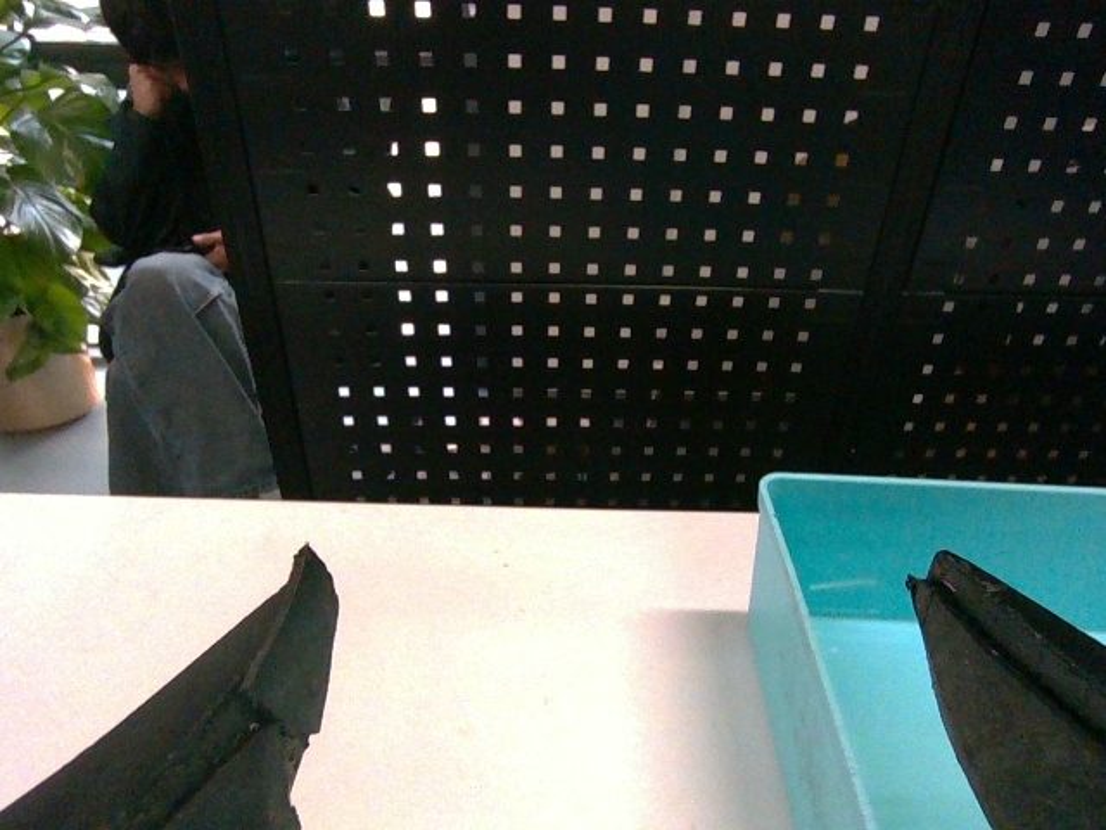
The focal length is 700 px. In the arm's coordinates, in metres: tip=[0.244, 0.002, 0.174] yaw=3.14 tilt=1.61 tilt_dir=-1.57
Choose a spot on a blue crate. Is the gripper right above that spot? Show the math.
Blue crate: pixel (807, 652)
Where the gripper would land: below the picture
Error right in the picture ≈ 0.092 m
Error up in the picture ≈ 0.131 m
Picture right, in the arm's axes = (cos(yaw), sin(yaw)) = (cos(3.14), sin(3.14)) = (-1.000, 0.002)
Picture up, in the arm's axes = (-sin(yaw), cos(yaw)) = (-0.002, -1.000)
Move = error right × picture right + error up × picture up = 0.092 × (-1.000, 0.002) + 0.131 × (-0.002, -1.000) = (-0.092, -0.131) m
Goal = tip + move = (0.244, 0.002) + (-0.092, -0.131) = (0.152, -0.129) m
Distance to move = √((-0.092)² + (-0.131)²) = 0.160 m
Lined up (within 0.02 m)? 0.160 ≥ 0.02, so no
